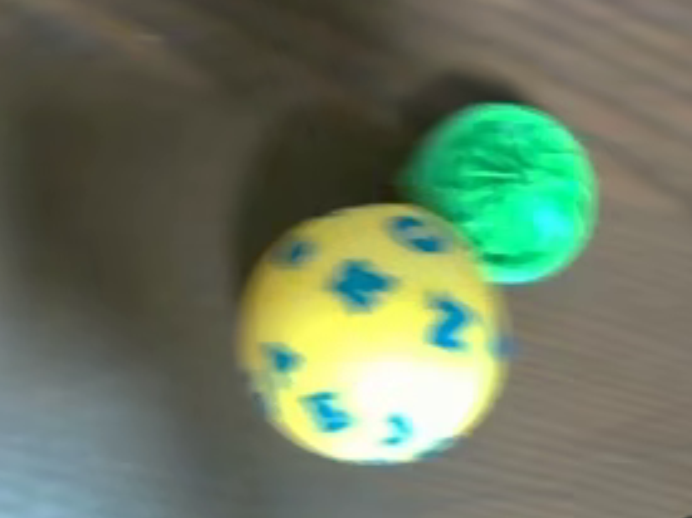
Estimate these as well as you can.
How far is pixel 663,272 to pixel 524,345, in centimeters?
Around 5.5 cm.
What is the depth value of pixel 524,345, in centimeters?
Close to 26.4 cm.
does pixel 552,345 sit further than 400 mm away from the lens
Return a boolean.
false
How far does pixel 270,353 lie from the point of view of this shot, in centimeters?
Close to 19.5 cm.
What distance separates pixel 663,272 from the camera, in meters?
Close to 0.280 m.
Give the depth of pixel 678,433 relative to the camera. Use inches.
Looks like 10.9 in.
